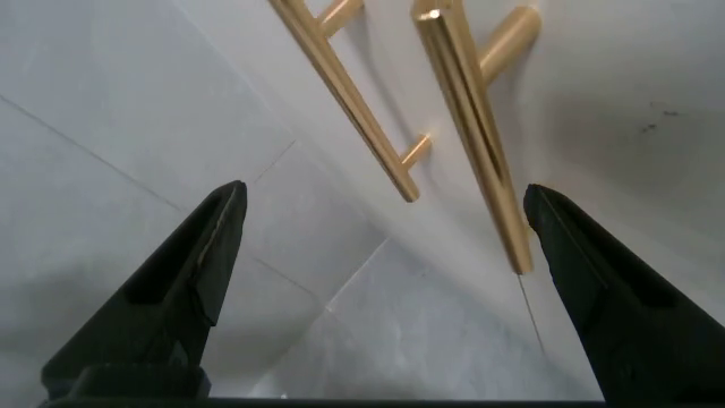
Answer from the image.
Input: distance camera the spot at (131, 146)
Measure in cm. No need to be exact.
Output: 49
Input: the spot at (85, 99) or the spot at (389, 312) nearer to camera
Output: spot at (85, 99)
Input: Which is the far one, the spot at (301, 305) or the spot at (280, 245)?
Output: spot at (301, 305)
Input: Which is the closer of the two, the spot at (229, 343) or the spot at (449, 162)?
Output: spot at (449, 162)
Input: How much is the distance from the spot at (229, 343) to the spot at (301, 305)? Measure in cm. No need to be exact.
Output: 17
